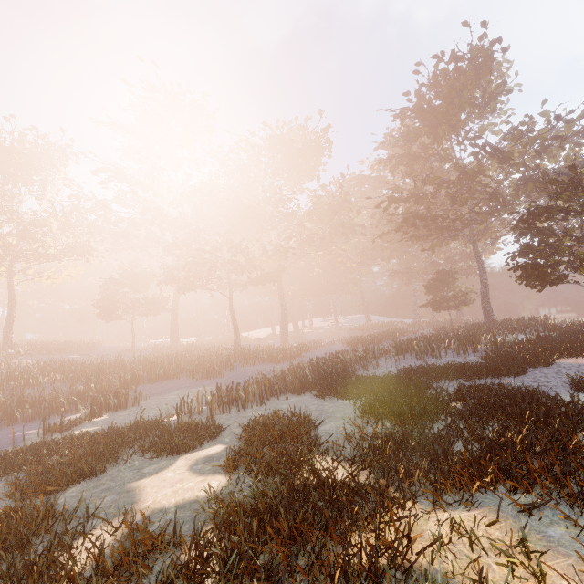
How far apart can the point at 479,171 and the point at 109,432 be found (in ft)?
99.2

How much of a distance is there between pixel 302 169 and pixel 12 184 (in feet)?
123

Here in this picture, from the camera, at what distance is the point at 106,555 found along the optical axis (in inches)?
185

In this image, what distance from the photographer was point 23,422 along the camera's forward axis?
57.2 ft

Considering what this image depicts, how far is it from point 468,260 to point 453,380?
145 feet

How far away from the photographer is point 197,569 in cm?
376

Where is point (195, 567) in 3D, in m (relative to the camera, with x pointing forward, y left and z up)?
(3.94, 1.30, -3.71)

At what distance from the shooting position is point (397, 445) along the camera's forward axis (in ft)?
20.8

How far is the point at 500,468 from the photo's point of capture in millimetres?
4988

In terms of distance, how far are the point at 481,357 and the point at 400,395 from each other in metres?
7.83

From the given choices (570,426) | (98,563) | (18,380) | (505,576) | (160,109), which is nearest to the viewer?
(505,576)

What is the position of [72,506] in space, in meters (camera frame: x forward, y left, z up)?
(6.42, 4.82, -4.72)

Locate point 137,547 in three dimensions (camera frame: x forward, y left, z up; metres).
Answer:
(4.23, 2.24, -3.70)

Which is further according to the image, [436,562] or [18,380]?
[18,380]

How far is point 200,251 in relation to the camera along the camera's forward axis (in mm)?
34156

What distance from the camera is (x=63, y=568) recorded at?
4242 millimetres

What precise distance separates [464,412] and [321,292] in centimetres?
5918

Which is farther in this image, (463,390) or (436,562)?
(463,390)

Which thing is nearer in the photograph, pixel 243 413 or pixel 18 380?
pixel 243 413

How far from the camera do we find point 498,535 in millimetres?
3900

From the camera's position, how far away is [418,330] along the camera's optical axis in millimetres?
42094

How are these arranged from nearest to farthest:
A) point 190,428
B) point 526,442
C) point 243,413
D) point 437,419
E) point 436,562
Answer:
point 436,562, point 526,442, point 437,419, point 190,428, point 243,413

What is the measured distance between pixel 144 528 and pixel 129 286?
141ft
